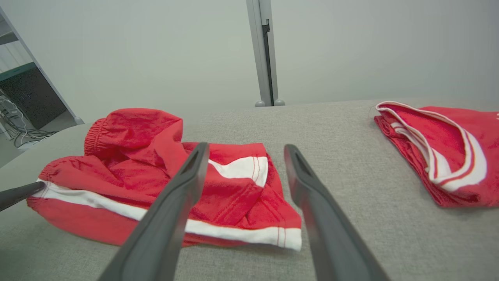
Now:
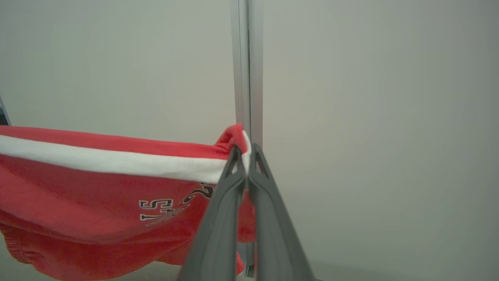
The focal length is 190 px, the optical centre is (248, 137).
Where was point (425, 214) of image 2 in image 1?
[433, 21]
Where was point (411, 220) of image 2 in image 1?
[419, 30]
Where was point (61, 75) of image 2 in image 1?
out of view
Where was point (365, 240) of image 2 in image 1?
[377, 62]
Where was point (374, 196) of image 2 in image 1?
[385, 11]
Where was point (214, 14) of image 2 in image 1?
out of view
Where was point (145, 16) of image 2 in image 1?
out of view
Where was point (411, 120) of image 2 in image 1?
out of view
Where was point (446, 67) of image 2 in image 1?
out of view
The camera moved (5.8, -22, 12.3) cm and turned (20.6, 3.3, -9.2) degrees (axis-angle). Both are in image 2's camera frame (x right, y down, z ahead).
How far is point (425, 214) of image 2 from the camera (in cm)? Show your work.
Same point in image 1: (433, 21)
Lens distortion: too large to triangulate
Depth ≈ 42.9 cm
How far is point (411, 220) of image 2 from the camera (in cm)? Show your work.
Same point in image 1: (419, 30)
Lens distortion: too large to triangulate
Depth ≈ 44.0 cm
